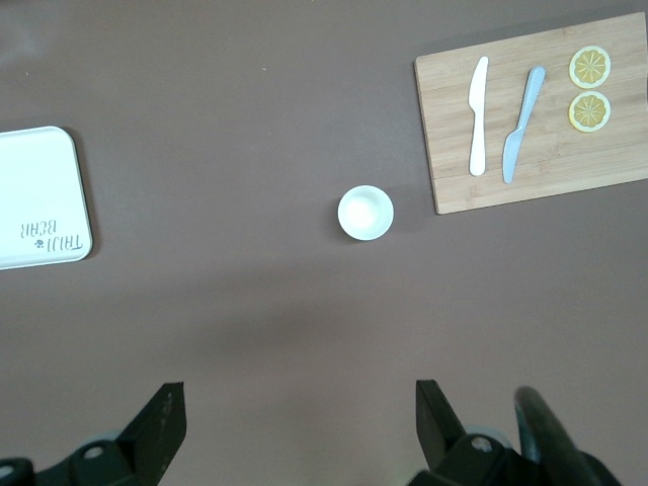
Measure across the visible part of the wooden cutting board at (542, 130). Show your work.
Real span ≈ 23.9 cm
Opposite edges: (526, 35), (554, 195)
Span in pixels = sqrt((554 - 526)^2 + (195 - 35)^2) = 162 px
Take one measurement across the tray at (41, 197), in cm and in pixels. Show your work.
Real span ≈ 22.4 cm
Opposite edges: (46, 127), (46, 263)
Span in pixels = 263 - 127 = 136 px
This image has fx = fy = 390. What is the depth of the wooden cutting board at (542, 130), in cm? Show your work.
Distance from the camera = focal length * real span / span in pixels = 390 * 23.9 / 162 = 57.5 cm
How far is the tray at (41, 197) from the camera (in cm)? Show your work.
Distance from the camera = focal length * real span / span in pixels = 390 * 22.4 / 136 = 64.2 cm
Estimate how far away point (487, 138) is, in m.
0.588
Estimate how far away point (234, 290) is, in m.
0.649
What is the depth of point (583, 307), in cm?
62.5
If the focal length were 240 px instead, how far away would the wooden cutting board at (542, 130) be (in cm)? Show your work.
Distance from the camera = focal length * real span / span in pixels = 240 * 23.9 / 162 = 35.4 cm
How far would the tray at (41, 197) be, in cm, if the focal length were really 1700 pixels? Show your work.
Distance from the camera = focal length * real span / span in pixels = 1700 * 22.4 / 136 = 280.0 cm
